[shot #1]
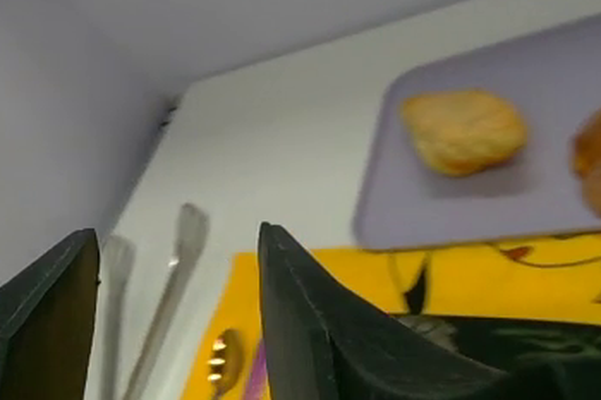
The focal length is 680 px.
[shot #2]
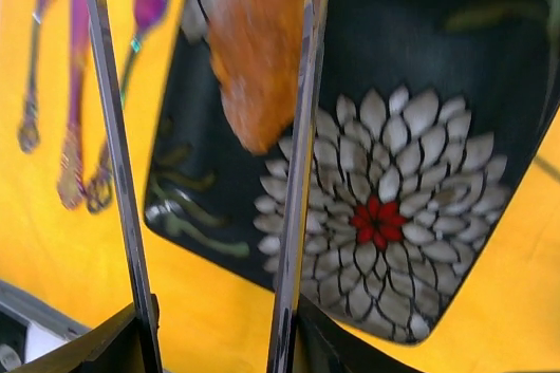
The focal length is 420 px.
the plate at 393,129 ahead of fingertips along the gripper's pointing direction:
4.1 inches
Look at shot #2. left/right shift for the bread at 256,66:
right by 0.6 inches
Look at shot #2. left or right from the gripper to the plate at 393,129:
right
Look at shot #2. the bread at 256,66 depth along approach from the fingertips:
5.2 inches
